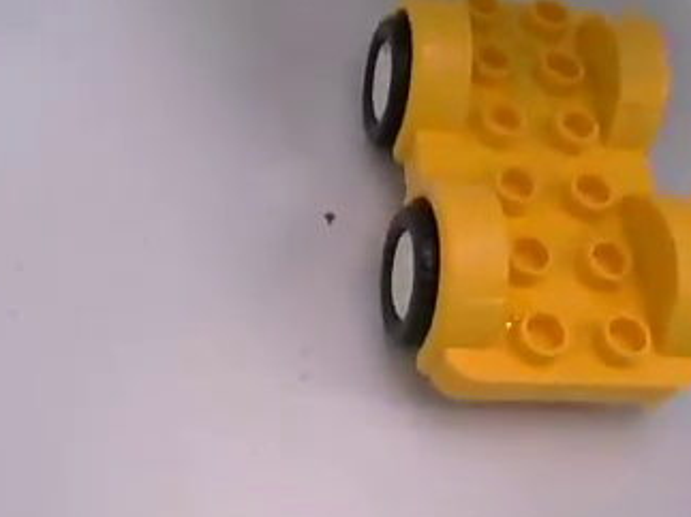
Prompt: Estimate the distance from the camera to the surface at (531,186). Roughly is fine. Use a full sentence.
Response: The camera sees the surface at (531,186) at a depth of 165 mm.

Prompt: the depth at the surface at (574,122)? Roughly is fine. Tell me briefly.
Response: The depth of the surface at (574,122) is 179 mm.

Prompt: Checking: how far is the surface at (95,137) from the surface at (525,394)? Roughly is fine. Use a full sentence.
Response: As the crow flies, the surface at (95,137) to the surface at (525,394) is 102 mm.

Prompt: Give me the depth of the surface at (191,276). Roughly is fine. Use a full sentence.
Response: From the lens, the surface at (191,276) is about 165 mm away.

